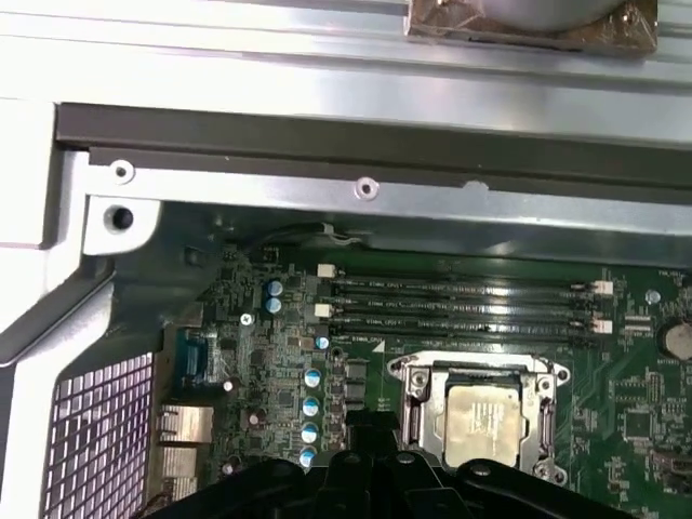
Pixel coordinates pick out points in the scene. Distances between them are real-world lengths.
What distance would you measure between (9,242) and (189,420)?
0.14 meters

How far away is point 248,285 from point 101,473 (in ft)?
0.36

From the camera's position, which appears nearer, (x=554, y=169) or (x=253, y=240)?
(x=554, y=169)

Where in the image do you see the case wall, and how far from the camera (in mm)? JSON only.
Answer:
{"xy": [323, 141], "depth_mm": 88}

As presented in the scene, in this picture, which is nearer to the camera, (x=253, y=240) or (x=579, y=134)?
(x=253, y=240)

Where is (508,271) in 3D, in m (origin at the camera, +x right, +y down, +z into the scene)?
(0.092, 0.004, 0.242)

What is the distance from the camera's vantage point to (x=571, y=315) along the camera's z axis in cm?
23.9

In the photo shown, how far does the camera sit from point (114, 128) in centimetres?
8.7

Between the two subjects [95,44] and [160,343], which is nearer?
[160,343]

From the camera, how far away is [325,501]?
0.09m

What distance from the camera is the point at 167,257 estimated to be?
0.13 metres

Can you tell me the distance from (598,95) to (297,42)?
0.654 feet

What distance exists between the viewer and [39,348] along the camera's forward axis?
9.8 centimetres

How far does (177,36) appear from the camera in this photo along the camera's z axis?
256 mm

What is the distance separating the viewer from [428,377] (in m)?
0.23

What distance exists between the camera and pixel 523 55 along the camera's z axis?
27.8 cm

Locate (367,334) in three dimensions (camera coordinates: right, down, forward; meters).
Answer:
(0.012, 0.038, 0.235)

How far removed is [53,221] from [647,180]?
12.4 centimetres
